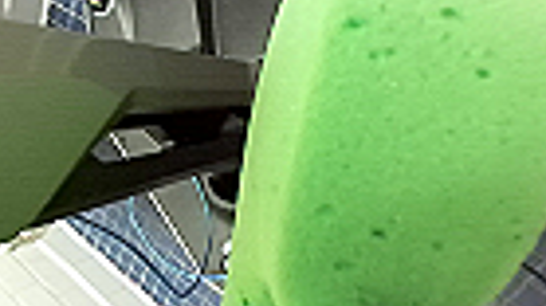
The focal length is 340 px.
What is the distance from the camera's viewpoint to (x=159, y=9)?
1.673ft

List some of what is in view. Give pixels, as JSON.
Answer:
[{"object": "sponge", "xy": [414, 158]}]

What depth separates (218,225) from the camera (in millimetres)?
479

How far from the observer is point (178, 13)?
49.5 cm

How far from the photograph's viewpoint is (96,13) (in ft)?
1.865

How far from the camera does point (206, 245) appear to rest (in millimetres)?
490

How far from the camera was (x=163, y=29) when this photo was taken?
50.9 centimetres
